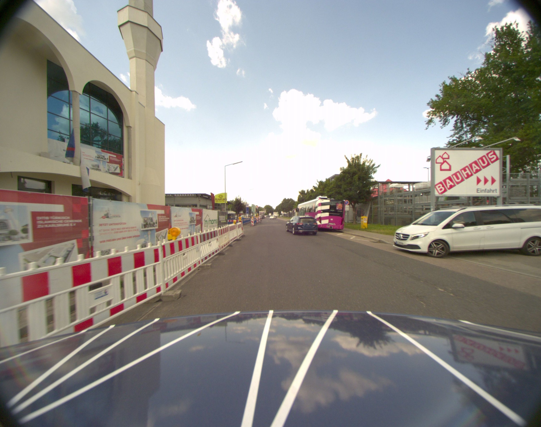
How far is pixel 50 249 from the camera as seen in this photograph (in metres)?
3.30

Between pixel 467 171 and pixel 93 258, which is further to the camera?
pixel 467 171

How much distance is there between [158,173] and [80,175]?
8.46m

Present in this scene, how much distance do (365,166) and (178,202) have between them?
2751cm

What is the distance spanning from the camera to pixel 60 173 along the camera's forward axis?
1011 cm

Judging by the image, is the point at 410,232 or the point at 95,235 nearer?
the point at 95,235

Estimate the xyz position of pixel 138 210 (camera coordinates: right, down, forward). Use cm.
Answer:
(-396, -14, 566)

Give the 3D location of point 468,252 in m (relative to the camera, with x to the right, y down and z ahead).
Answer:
(7.37, 1.38, 7.12)

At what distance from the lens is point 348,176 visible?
1001 inches

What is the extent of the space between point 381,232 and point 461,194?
18.6 feet

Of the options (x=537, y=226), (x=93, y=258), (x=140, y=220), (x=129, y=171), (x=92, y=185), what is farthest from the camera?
(x=129, y=171)

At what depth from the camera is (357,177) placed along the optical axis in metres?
23.6

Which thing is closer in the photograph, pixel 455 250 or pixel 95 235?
pixel 95 235

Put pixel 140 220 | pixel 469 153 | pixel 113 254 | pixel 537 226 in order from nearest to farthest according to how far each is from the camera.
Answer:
pixel 113 254, pixel 140 220, pixel 537 226, pixel 469 153

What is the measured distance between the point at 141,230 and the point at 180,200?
1056 inches

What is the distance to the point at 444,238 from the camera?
7107 mm

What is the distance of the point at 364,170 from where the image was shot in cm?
2413

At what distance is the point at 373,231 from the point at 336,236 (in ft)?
16.4

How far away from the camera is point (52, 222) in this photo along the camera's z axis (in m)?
3.36

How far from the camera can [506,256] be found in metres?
7.35

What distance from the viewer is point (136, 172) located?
15.6m

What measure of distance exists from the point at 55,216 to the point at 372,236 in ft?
52.9

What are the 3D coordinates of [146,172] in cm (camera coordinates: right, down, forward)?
(-1171, -398, 1776)
